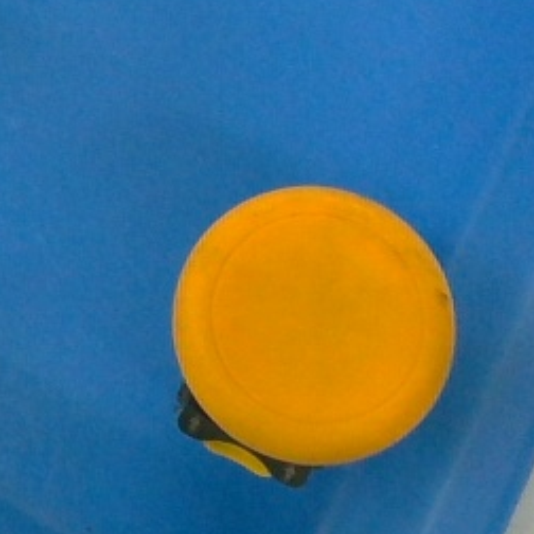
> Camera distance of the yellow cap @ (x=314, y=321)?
Its depth is about 11.5 centimeters.
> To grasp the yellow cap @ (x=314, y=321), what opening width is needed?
My estimate is 3.9 centimeters.
